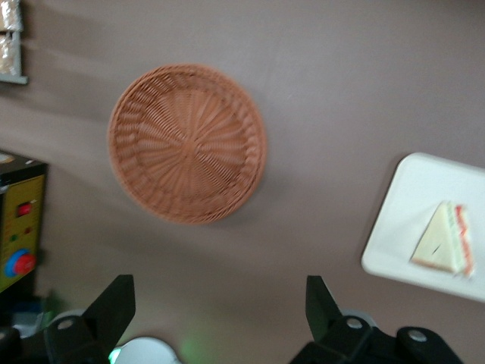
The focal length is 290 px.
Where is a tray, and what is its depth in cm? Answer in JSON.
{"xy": [401, 227], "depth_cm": 60.9}
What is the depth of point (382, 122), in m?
0.561
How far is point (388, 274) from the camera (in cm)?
63.6
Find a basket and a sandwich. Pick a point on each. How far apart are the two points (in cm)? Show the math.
Basket: at (187, 144), depth ≈ 57.2 cm
Sandwich: at (444, 240), depth ≈ 56.2 cm
Difference in the image plane ≈ 52.9 cm
Depth difference = 57.2 - 56.2 = 1.0 cm
Straight-line distance = sqrt(difference in the image plane^2 + depth difference^2) = sqrt(52.9^2 + 1.0^2) = 52.9 cm
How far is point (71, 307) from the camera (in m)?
0.696
